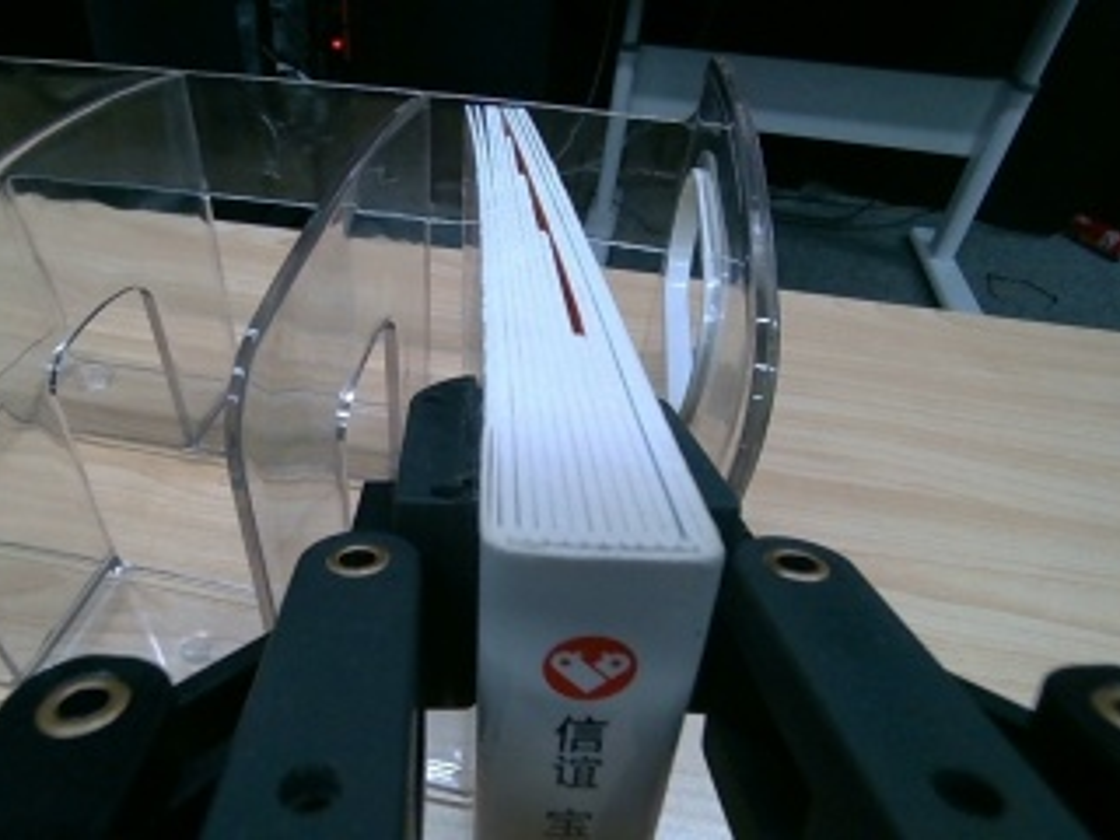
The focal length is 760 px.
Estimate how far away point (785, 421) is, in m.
0.306
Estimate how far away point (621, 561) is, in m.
0.065
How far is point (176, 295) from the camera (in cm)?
24.9
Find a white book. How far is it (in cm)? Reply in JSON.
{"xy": [603, 551], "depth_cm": 6.5}
